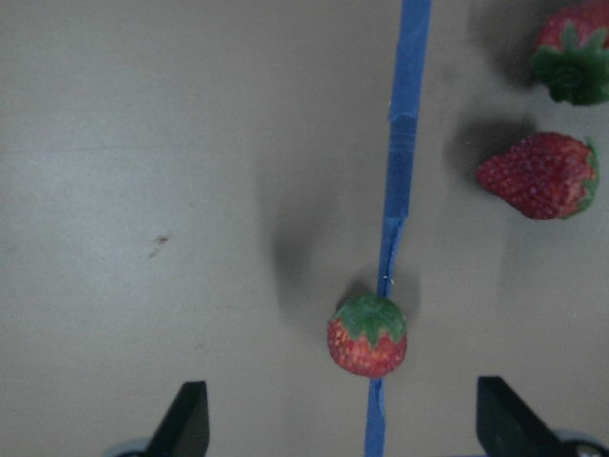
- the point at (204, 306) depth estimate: 7.3 inches
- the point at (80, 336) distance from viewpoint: 7.4 inches
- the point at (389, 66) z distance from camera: 6.1 inches
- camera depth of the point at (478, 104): 6.4 inches
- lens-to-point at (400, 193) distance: 6.8 inches
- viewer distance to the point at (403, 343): 6.7 inches
